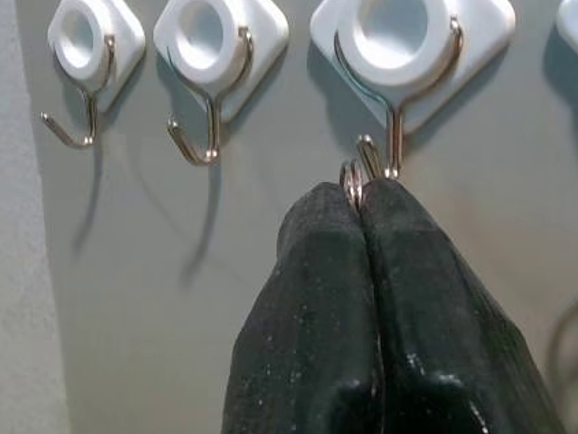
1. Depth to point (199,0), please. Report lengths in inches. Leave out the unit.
6.6
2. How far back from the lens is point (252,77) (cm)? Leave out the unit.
16.8
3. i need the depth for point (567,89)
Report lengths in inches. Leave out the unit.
4.7
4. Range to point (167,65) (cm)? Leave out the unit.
18.9
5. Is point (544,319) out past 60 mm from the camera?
yes
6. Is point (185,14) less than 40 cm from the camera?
yes
